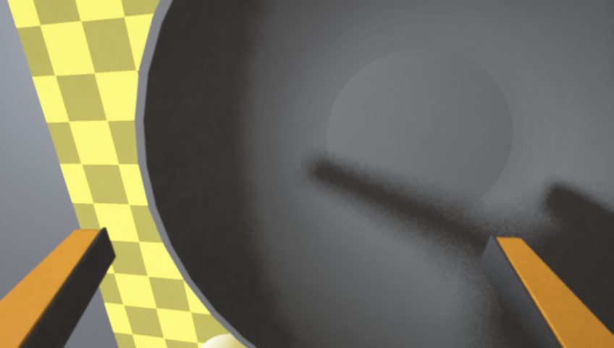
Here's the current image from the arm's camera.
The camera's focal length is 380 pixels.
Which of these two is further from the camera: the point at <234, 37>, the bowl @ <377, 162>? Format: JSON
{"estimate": "bowl @ <377, 162>"}
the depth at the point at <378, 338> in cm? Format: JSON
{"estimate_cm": 15.2}
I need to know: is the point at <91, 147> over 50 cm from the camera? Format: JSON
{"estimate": false}
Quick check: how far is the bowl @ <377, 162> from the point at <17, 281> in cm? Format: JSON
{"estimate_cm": 23.8}
